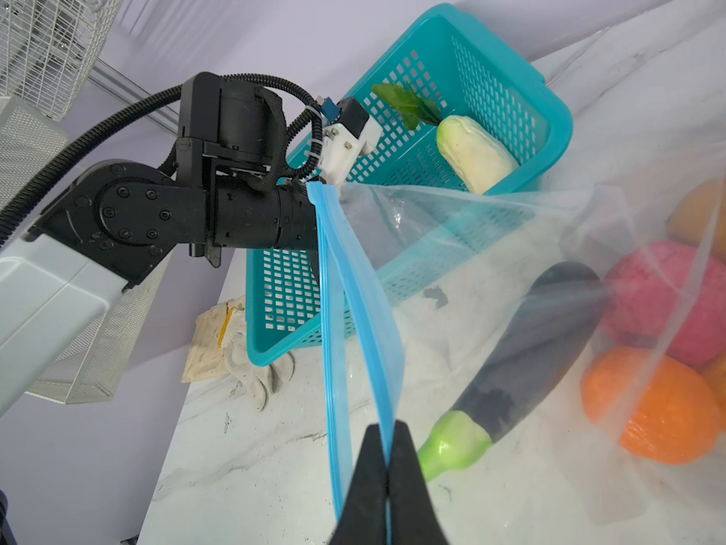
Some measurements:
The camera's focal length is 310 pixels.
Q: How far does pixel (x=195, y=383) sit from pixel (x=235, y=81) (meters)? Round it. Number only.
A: 0.57
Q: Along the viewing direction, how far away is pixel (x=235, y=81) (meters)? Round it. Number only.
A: 0.22
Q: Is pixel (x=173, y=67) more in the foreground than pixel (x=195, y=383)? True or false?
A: True
